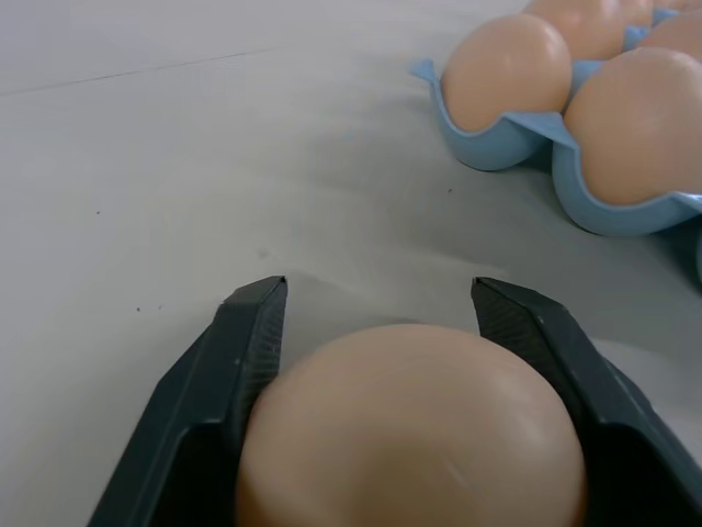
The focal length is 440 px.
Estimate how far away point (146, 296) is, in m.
0.106
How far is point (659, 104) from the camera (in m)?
0.103
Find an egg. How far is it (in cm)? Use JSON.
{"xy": [408, 425], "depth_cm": 5.8}
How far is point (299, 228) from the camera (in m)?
0.126
